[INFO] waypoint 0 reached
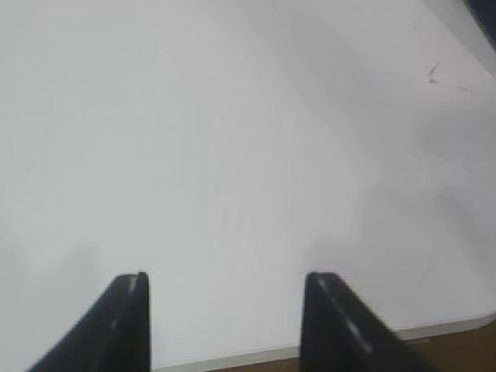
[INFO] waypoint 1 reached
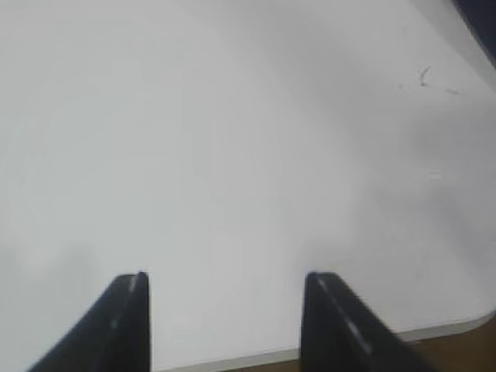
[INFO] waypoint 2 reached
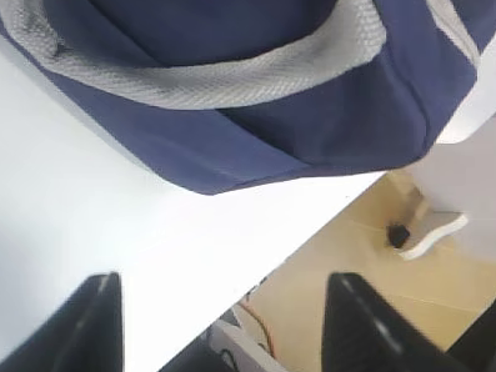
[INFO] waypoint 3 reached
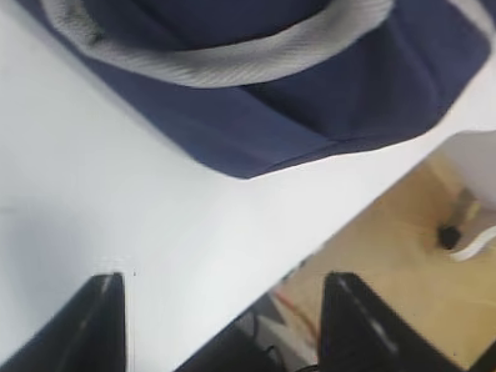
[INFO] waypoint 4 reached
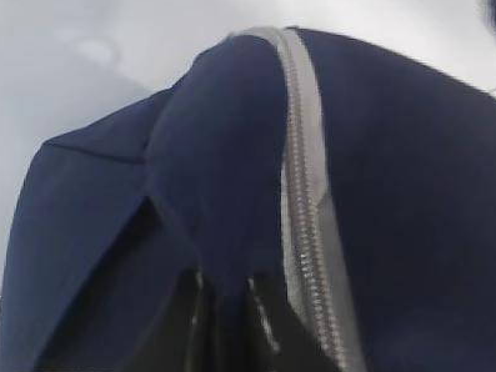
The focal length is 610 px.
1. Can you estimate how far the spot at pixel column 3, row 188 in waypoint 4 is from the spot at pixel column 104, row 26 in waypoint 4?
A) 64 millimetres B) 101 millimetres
B
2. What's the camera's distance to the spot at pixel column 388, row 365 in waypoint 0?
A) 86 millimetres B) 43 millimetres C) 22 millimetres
A
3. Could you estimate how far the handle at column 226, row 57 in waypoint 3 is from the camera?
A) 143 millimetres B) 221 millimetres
B
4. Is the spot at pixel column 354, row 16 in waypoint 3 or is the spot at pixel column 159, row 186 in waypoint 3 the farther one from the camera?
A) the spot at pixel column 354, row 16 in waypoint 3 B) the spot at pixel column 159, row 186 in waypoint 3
B
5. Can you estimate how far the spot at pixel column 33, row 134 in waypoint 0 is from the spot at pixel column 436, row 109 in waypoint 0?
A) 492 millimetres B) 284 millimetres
B
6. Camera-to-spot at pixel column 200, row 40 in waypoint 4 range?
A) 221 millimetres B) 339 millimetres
B
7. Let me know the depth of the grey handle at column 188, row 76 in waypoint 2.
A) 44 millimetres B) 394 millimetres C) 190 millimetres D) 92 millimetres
C
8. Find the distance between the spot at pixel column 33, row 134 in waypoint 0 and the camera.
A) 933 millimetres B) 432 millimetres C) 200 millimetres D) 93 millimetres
B
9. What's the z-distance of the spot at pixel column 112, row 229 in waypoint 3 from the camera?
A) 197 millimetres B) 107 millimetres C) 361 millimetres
C
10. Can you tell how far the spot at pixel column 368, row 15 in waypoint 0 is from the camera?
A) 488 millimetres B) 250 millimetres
A
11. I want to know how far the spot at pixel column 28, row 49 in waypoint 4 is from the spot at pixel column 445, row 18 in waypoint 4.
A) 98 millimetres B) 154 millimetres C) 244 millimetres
C
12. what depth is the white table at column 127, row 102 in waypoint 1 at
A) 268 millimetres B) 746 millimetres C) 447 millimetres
C
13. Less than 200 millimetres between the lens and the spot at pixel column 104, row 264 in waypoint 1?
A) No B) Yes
A
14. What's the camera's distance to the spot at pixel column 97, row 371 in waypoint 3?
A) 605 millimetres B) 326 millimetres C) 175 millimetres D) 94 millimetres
D
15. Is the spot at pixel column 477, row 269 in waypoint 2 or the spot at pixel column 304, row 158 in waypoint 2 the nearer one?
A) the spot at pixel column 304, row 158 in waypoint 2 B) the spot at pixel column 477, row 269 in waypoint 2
A
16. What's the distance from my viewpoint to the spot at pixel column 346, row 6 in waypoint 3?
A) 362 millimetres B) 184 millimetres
B
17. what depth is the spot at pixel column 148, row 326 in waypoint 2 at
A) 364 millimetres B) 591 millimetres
A
